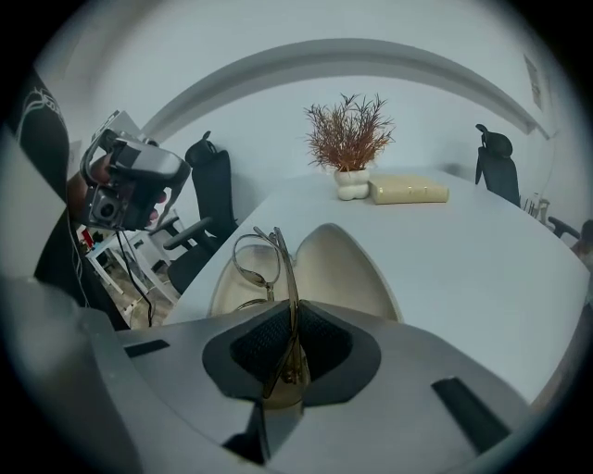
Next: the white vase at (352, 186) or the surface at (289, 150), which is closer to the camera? white vase at (352, 186)
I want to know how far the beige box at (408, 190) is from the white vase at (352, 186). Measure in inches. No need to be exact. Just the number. 6
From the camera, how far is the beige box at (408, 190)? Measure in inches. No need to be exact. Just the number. 11
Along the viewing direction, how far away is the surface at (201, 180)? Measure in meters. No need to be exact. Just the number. 0.81
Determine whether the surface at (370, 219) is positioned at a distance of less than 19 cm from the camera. no
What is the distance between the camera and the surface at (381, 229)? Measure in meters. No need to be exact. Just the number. 0.24
